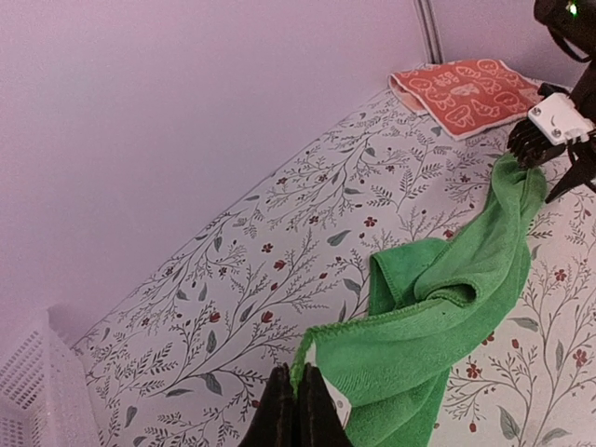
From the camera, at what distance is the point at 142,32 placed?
346 millimetres

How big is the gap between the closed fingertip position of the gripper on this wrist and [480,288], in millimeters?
189

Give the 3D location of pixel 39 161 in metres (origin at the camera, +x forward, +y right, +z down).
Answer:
(0.326, -0.343, -0.077)

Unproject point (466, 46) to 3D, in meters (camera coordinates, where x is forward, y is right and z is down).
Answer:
(0.611, 0.411, -0.416)

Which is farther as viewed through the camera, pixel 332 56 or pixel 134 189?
pixel 332 56

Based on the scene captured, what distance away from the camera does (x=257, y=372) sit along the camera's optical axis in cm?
30.3

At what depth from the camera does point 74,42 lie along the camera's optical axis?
297mm

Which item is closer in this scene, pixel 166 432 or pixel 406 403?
pixel 406 403

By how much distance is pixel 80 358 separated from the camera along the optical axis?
40.7 cm

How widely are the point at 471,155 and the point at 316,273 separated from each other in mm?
278

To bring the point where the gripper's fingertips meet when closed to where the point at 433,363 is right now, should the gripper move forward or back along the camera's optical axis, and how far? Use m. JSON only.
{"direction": "forward", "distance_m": 0.117}

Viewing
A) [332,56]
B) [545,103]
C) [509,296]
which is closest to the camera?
[545,103]

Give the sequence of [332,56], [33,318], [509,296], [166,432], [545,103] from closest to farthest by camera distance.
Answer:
[545,103] < [509,296] < [166,432] < [33,318] < [332,56]

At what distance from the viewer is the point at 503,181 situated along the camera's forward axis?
327 millimetres

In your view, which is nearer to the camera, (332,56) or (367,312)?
(367,312)

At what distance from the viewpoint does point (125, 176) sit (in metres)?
0.412

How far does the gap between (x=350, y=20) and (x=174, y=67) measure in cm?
35.4

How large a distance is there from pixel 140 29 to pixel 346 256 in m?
0.405

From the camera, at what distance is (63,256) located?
0.388 metres

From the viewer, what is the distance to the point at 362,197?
42.8 cm

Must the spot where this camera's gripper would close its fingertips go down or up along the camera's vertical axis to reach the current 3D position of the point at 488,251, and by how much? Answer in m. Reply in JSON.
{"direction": "up", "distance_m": 0.021}

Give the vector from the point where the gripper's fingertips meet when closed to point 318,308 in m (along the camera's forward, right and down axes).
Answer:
(0.238, 0.025, 0.044)

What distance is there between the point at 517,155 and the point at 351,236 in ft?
0.726

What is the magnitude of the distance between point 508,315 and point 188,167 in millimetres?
460

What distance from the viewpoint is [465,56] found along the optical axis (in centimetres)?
63.1

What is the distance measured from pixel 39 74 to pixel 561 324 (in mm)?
639

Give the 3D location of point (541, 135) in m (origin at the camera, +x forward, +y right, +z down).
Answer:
(0.192, 0.193, -0.066)
